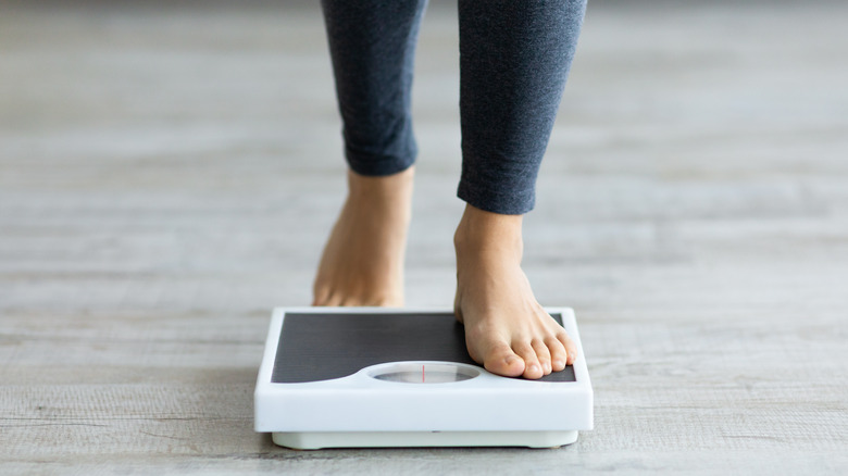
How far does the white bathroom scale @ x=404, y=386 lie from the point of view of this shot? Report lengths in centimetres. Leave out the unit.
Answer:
108.4
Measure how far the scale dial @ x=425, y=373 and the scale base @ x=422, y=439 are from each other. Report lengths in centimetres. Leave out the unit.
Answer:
6.5
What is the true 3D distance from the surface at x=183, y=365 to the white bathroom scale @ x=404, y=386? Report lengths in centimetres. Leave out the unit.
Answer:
26.9
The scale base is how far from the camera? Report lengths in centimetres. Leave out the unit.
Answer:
110.5
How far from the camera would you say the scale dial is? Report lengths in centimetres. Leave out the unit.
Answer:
114.9
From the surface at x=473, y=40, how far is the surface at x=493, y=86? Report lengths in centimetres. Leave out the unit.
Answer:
4.0
